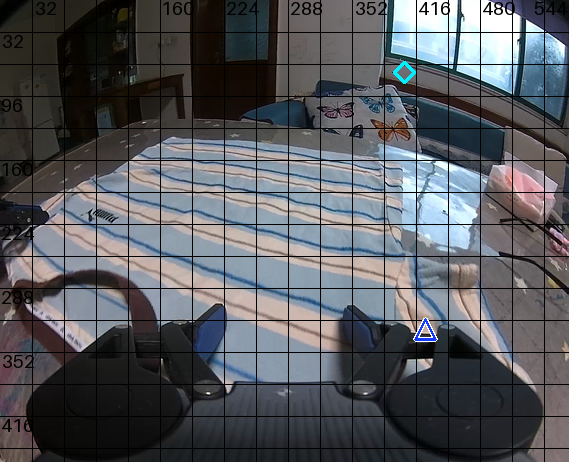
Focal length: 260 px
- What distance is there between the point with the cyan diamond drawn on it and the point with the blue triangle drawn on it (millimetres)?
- roughly 2385 millimeters
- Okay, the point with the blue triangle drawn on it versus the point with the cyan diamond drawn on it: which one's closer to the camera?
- the point with the blue triangle drawn on it
